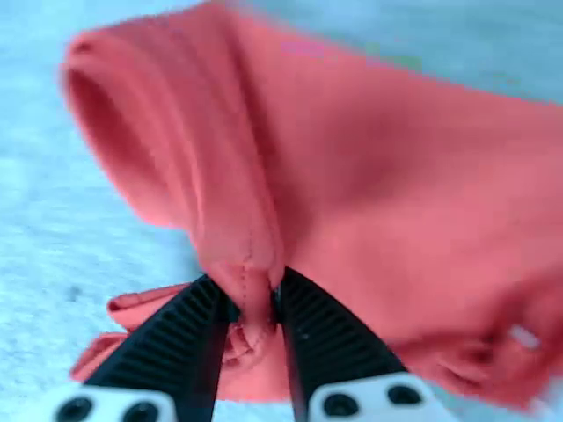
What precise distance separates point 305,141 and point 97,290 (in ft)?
0.360

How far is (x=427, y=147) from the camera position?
0.120 metres

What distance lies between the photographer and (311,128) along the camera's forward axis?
0.118 m

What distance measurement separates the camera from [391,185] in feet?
0.421

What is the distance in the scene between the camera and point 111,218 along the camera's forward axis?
14.7cm

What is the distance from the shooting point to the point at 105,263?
0.159 m

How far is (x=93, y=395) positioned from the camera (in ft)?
0.245

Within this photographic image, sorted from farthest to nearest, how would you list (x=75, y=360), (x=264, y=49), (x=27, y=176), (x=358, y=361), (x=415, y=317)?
(x=75, y=360) > (x=415, y=317) > (x=27, y=176) > (x=264, y=49) > (x=358, y=361)

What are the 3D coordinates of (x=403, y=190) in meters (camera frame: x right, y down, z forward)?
(0.043, -0.005, 0.129)

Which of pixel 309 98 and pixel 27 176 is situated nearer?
pixel 309 98

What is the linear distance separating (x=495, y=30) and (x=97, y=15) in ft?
0.367

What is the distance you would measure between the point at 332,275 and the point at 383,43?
8.1cm

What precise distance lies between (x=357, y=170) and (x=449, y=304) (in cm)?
6.9

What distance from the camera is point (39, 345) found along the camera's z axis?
18.7 centimetres

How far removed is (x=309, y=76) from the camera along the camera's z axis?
0.358 ft

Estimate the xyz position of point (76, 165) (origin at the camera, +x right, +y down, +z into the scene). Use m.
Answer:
(-0.064, -0.014, 0.133)

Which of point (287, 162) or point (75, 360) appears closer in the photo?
point (287, 162)

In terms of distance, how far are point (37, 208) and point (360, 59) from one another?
12.0 centimetres

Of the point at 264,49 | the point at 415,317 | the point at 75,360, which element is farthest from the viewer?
the point at 75,360

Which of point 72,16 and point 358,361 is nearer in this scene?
point 358,361

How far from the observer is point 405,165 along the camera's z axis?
0.407 ft

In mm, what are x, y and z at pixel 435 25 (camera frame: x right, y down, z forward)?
(47, -52, 114)
